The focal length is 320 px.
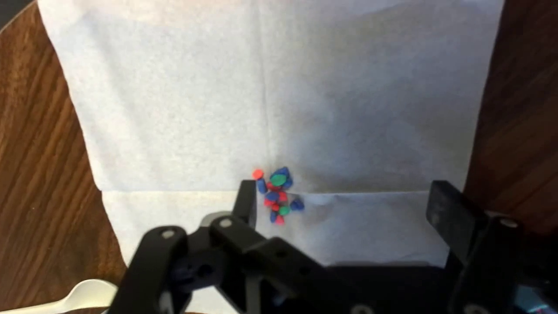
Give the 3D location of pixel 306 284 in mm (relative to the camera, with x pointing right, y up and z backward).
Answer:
(6, -31, -80)

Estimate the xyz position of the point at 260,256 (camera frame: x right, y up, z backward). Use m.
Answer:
(-0.006, -0.028, -0.090)

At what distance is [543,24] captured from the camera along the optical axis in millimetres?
161

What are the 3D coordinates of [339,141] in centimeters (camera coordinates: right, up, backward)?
(3.6, 1.0, -19.5)

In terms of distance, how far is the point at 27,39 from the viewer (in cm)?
18.2

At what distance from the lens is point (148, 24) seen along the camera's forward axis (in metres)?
0.174

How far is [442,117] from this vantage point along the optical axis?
0.184 meters

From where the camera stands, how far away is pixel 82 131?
0.672 feet

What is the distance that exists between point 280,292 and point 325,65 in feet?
0.424

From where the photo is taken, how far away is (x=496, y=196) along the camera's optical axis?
0.666ft

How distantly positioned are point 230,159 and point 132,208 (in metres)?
0.083

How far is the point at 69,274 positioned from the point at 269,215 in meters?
0.177

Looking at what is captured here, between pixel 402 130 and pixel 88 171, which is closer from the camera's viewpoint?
pixel 402 130

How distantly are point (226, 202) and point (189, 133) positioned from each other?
0.176 feet

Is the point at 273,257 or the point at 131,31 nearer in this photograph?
the point at 273,257

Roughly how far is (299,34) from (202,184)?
11.4 cm

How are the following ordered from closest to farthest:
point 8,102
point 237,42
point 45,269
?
1. point 237,42
2. point 8,102
3. point 45,269

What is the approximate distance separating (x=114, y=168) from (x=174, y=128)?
53 millimetres

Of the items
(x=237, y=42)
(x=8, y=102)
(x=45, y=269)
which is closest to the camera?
(x=237, y=42)

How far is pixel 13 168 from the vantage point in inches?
8.70

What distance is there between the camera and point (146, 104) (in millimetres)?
194

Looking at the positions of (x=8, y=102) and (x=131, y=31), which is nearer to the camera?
(x=131, y=31)

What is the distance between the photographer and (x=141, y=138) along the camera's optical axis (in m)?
0.204
